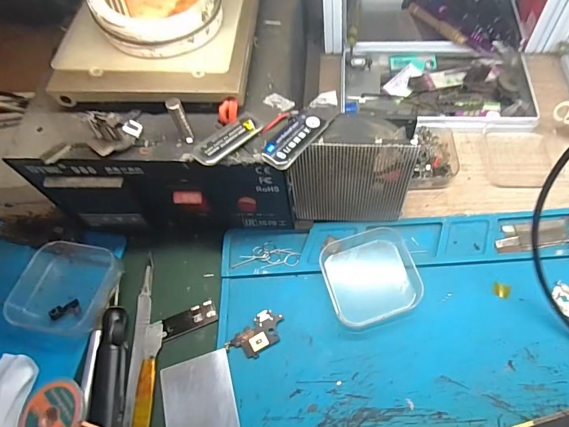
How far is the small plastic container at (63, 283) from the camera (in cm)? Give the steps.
Opposite edges: (13, 286), (117, 286)
Real size ≈ 7.3 cm
Size in the image = 117 - 13 = 104 px
Focal length ≈ 380 px
Depth = focal length · real size / size in the image = 380 · 7.3 / 104 = 26.7 cm
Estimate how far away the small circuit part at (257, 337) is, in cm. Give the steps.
Opposite edges: (225, 347), (282, 316)
Real size ≈ 4.4 cm
Size in the image = √((282 - 225)² + (347 - 316)²) = 65 px
Depth = focal length · real size / size in the image = 380 · 4.4 / 65 = 25.7 cm
